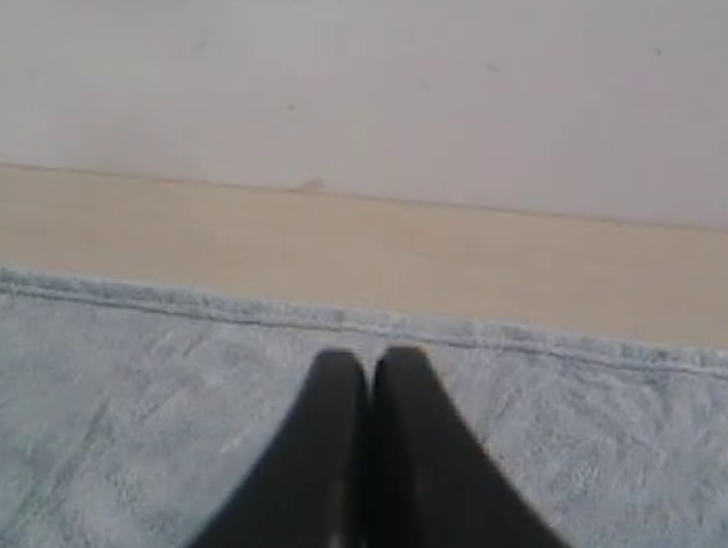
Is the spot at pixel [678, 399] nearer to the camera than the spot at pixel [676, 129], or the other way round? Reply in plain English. Looks like the spot at pixel [678, 399].
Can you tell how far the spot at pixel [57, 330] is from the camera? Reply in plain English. Close to 0.613 meters.
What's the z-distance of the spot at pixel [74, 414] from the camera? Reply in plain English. It's about 0.547 meters away.
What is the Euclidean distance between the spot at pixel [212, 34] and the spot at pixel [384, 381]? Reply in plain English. About 0.603 meters, straight-line.
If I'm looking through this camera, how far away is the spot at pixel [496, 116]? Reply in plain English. Approximately 0.674 meters.
